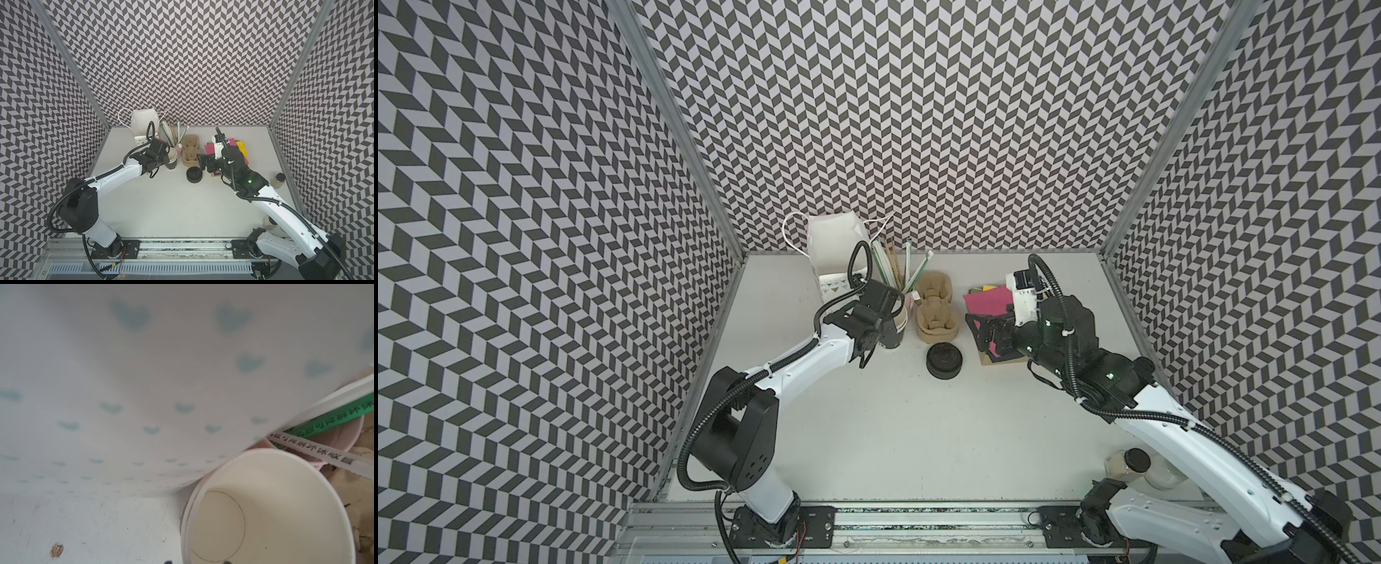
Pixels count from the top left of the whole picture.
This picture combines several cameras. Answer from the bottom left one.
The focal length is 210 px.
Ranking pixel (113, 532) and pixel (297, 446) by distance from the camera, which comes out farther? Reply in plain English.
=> I think pixel (113, 532).
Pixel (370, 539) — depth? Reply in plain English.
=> It's about 19.3 cm away.
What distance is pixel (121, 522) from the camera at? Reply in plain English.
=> Looks like 19.6 cm.
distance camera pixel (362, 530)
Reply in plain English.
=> I'd estimate 19.9 cm.
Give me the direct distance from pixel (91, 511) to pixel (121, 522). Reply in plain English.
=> Roughly 3.1 cm.
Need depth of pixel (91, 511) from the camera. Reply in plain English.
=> Pixel (91, 511) sits about 19.5 cm away.
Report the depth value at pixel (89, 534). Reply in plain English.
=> Maybe 18.8 cm.
